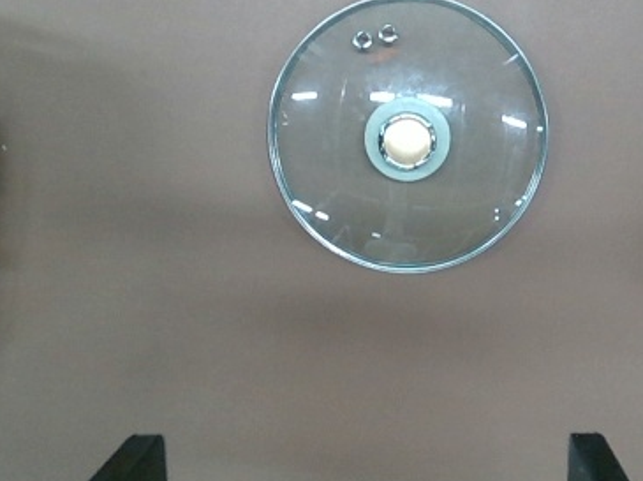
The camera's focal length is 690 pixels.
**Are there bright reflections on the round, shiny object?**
Yes, several bright white reflections show on its surface.

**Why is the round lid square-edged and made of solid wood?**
It isn't; the lid has a circular edge and is see-through like glass.

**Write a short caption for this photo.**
A clear round lid with a pale knob rests on a plain brownish surface, with two dark gripper tips at the bottom.

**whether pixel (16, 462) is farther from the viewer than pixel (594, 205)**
Yes.

